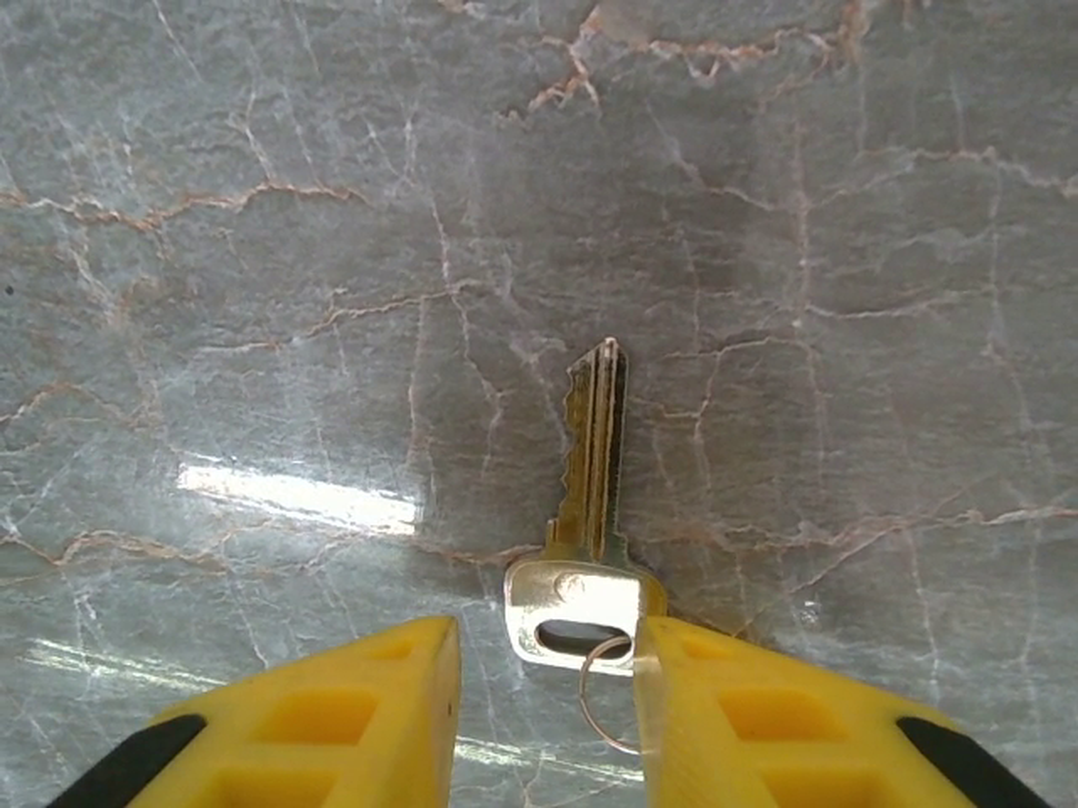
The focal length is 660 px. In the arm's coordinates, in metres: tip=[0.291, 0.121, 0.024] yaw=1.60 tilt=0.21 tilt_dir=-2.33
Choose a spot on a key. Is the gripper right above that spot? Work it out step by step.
Key: pixel (575, 596)
Where the gripper would land: (556, 609)
Gap right in the picture ≈ 0.003 m
Gap up in the picture ≈ 0.003 m
Picture right, in the arm's axes = (cos(yaw), sin(yaw)) = (cos(1.60), sin(1.60)) = (-0.029, 1.000)
Picture up, in the arm's axes = (-sin(yaw), cos(yaw)) = (-1.000, -0.029)
Move = gap right * picture right + gap up * picture up = 0.003 * (-0.029, 1.000) + 0.003 * (-1.000, -0.029) = (-0.003, 0.003) m
Target = tip + move = (0.291, 0.121) + (-0.003, 0.003) = (0.288, 0.124) m
Length of the move = sqrt((-0.003)^2 + 0.003^2) = 0.004 m
Lined up (within 0.02 m)? 0.004 < 0.02, so yes
